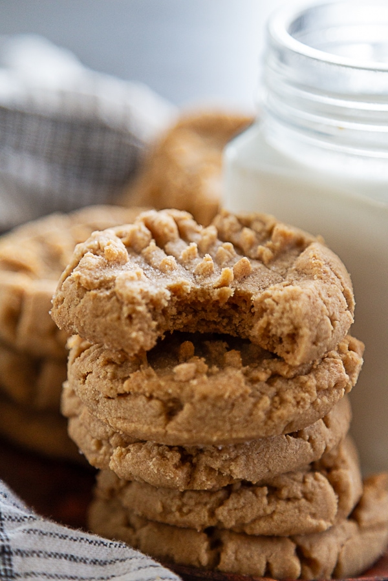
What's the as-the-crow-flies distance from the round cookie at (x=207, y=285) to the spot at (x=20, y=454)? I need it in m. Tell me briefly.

About 0.096 m, straight-line.

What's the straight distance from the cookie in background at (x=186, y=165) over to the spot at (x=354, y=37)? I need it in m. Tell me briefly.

I get 0.069 m.

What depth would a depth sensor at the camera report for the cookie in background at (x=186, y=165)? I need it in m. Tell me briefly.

Approximately 0.313 m.

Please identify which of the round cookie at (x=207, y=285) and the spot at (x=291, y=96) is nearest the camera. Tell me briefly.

Going with the round cookie at (x=207, y=285).

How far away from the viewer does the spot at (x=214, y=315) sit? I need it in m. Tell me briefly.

The camera is 0.208 m from the spot at (x=214, y=315).

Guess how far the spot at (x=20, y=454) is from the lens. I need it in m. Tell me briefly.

Roughly 0.272 m.

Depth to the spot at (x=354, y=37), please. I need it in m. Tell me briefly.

Maybe 0.273 m.

